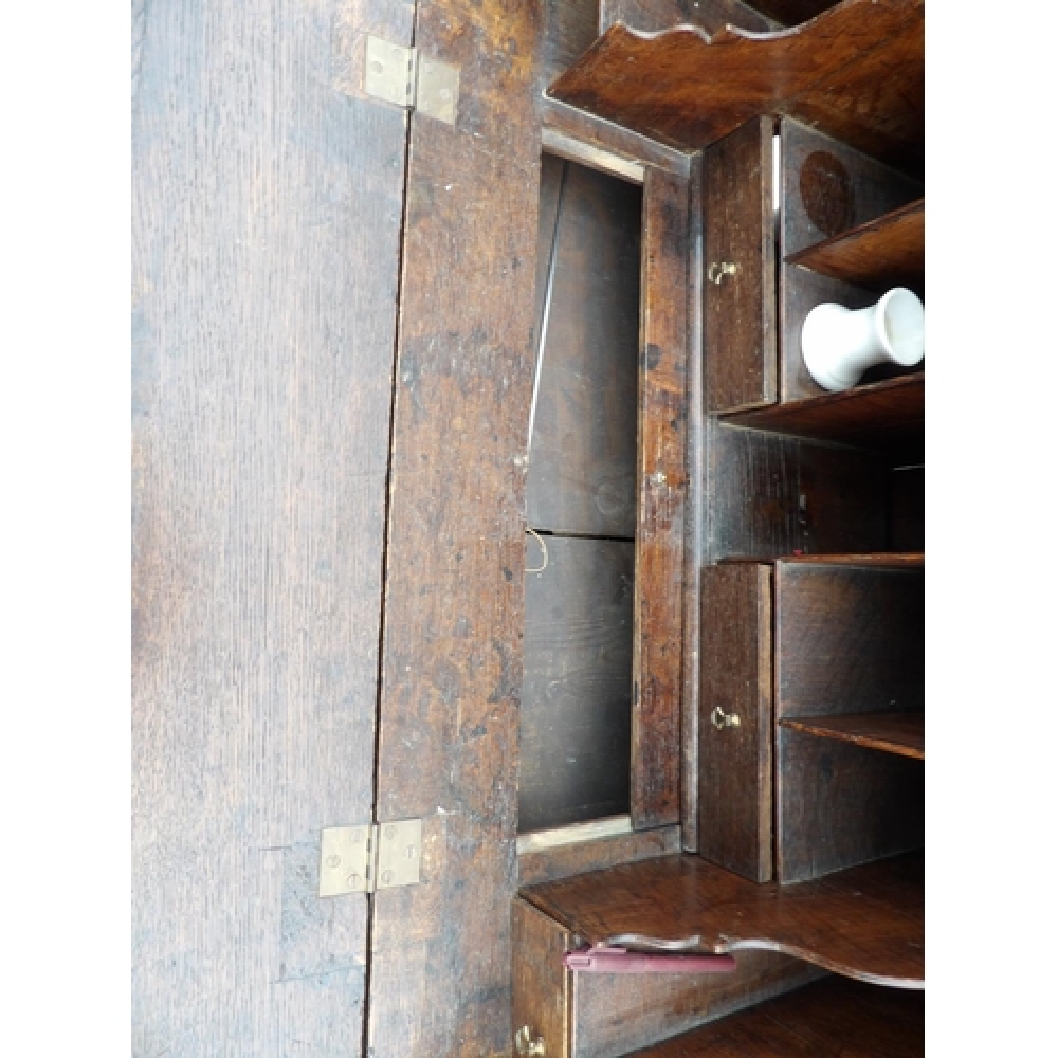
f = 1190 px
longest side of the brass hinge @ column 369, row 858 (cm): 5.6
the brass hinge @ column 369, row 858 distance to camera (cm): 62.9
longest side of the drawer front @ column 737, row 720 (cm): 18.0
the brass hinge @ column 369, row 858 to the drawer front @ column 737, row 720 dist (cm): 22.9
